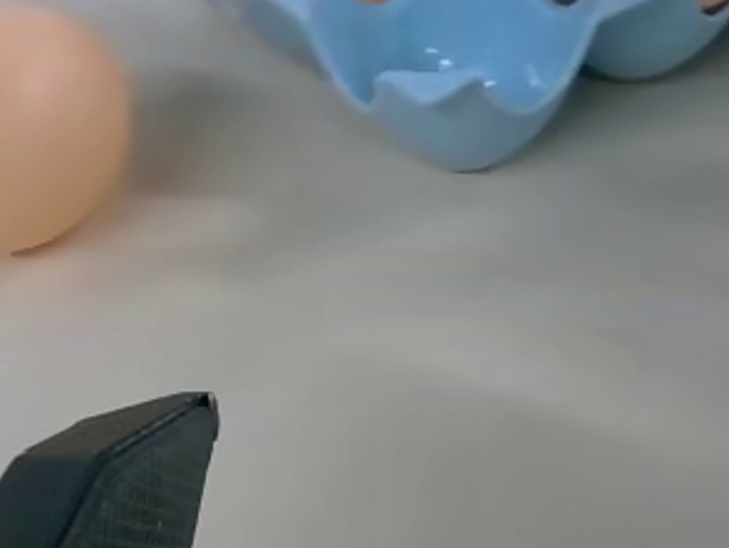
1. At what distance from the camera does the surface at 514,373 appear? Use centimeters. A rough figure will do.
15cm.
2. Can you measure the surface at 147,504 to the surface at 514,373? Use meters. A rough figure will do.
0.08m.
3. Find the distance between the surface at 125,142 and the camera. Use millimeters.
188mm.
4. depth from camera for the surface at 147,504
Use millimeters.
84mm.
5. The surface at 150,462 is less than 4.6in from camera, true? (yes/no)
Yes.
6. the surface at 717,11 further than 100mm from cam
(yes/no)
Yes.
